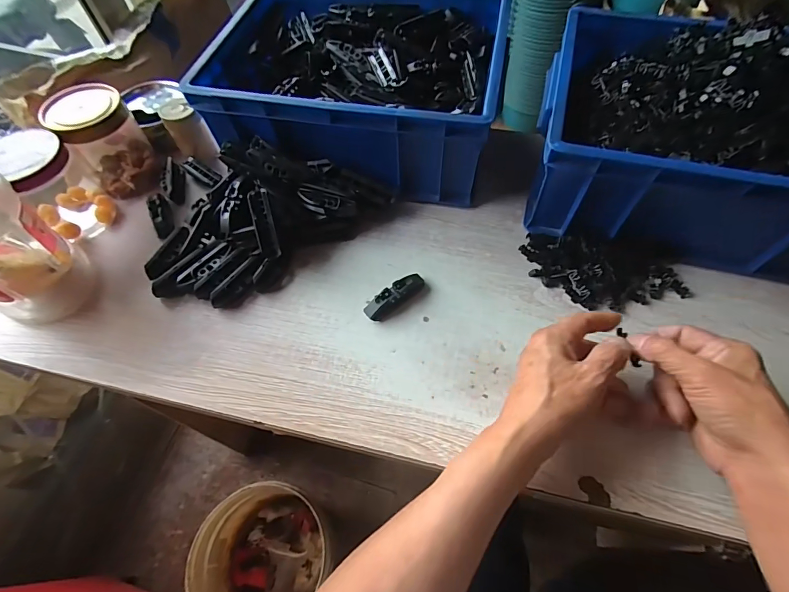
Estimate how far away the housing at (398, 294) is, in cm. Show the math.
Endpoints: (367, 317), (421, 276)
Actual size ≈ 7.2 cm
Size in pixels = √((421 - 367)² + (317 - 276)²) = 68 px
Focal length ≈ 400 px
Depth = focal length · actual size / size in pixels = 400 · 7.2 / 68 = 42.4 cm
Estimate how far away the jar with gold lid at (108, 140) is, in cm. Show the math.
Endpoints: (62, 90), (154, 187)
Actual size ≈ 16.9 cm
Size in pixels = √((154 - 62)² + (187 - 90)²) = 134 px
Depth = focal length · actual size / size in pixels = 400 · 16.9 / 134 = 50.4 cm
